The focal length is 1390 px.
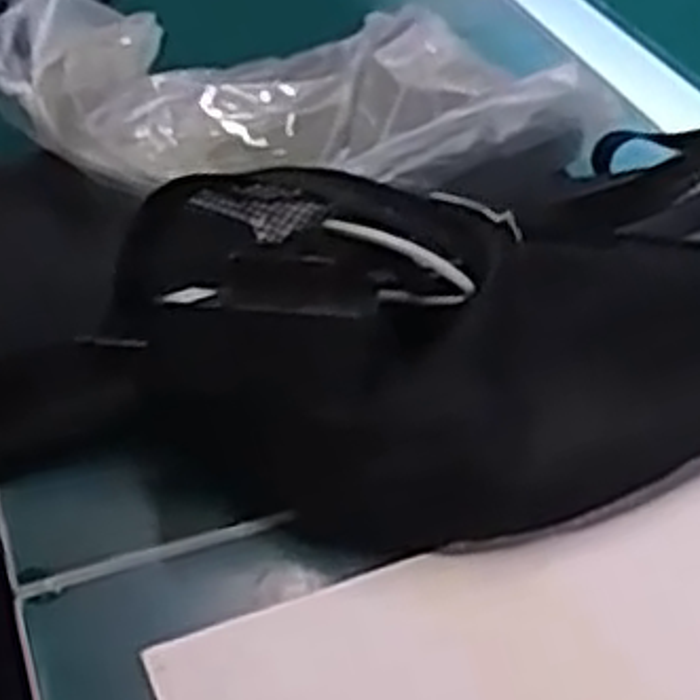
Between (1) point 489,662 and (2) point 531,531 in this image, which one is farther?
(2) point 531,531

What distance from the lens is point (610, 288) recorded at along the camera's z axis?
1.655 feet

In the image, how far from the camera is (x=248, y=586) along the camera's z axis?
46.8 centimetres

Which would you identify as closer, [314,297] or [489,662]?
[489,662]

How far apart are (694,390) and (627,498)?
5.1 centimetres

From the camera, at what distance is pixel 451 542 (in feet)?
1.553

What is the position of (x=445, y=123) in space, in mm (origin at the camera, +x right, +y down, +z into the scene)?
(42, -99, 601)

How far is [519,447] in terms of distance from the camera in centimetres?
48.6

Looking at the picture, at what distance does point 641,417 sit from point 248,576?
0.149 m

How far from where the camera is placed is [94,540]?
1.574ft

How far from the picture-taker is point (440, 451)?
18.83 inches

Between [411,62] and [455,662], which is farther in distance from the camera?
[411,62]

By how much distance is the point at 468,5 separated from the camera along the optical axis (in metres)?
0.857

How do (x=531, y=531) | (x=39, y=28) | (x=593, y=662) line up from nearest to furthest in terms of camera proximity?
1. (x=593, y=662)
2. (x=531, y=531)
3. (x=39, y=28)

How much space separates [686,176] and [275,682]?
23.9 centimetres

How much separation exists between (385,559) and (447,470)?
36mm

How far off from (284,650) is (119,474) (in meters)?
0.098

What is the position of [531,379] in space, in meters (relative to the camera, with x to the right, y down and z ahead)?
(0.064, 0.010, 0.493)

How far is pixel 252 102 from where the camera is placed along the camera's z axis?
64.2 cm

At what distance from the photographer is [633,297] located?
50.7 cm

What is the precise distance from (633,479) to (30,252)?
250 millimetres

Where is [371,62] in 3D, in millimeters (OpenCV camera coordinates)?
(10, -139, 660)

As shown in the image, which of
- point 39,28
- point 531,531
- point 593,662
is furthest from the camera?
point 39,28
